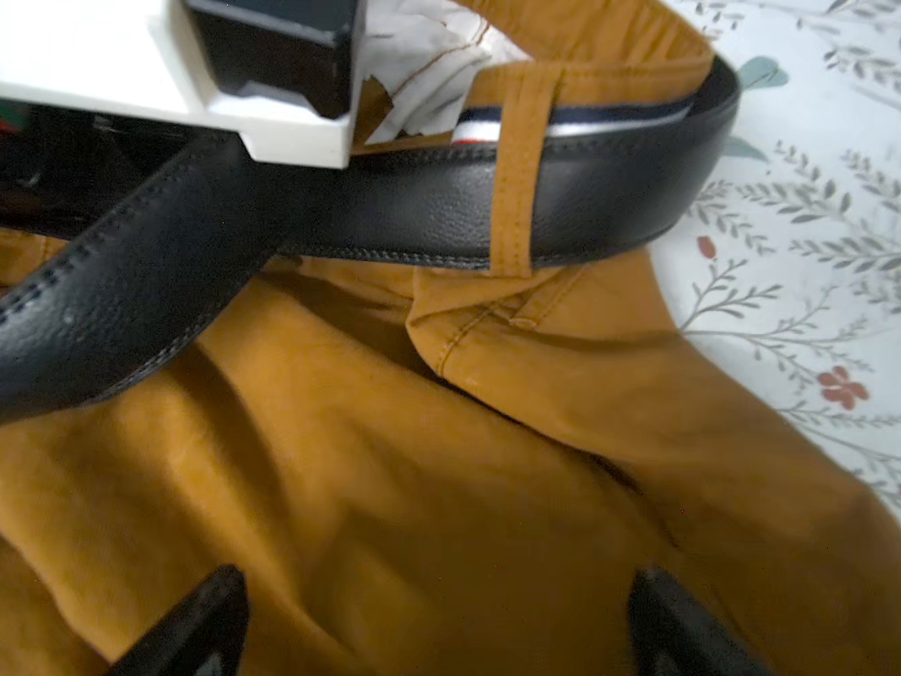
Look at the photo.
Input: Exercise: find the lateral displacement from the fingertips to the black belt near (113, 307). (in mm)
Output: left 64
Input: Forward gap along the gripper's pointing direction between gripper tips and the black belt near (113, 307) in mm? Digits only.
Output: 17
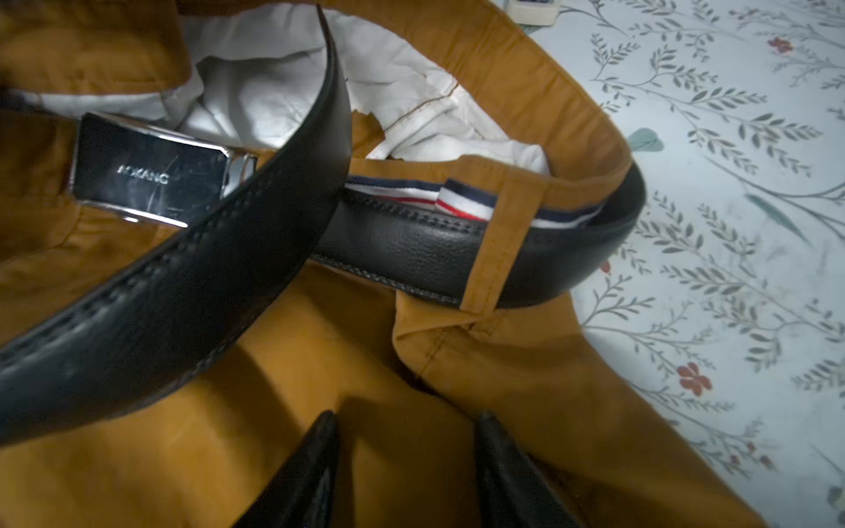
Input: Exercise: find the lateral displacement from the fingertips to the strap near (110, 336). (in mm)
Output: left 54
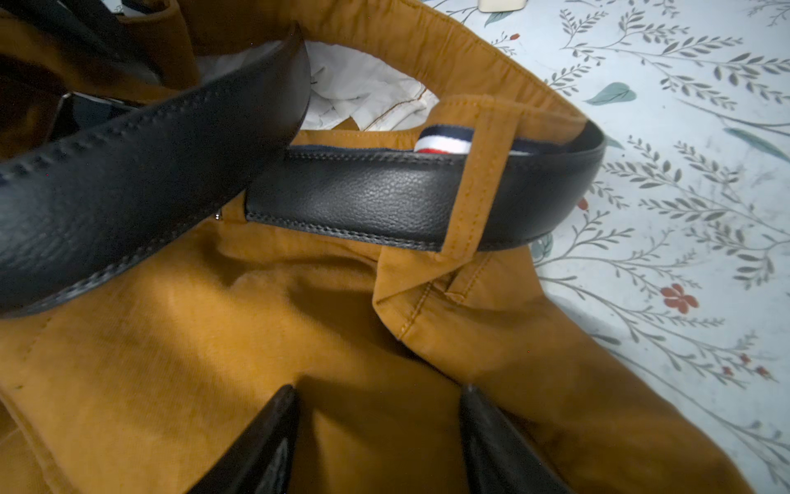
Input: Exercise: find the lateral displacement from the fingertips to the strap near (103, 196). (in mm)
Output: left 65
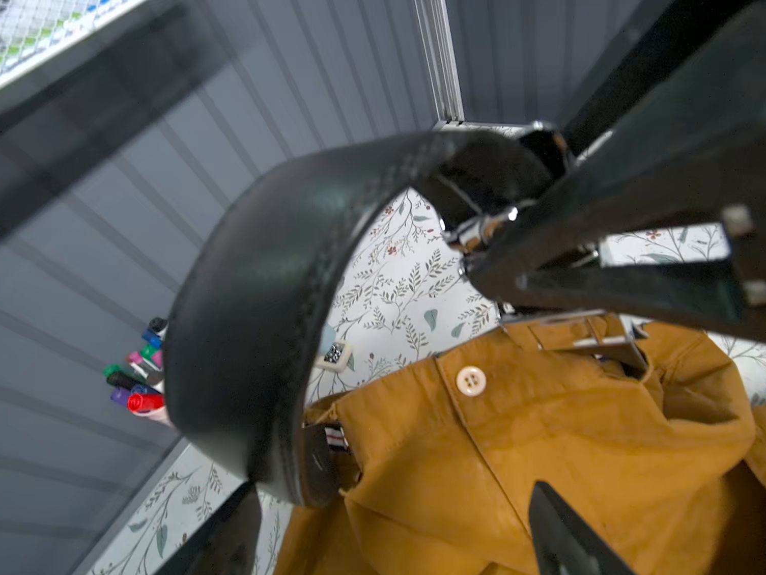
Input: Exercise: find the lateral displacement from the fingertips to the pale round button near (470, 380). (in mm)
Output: right 41
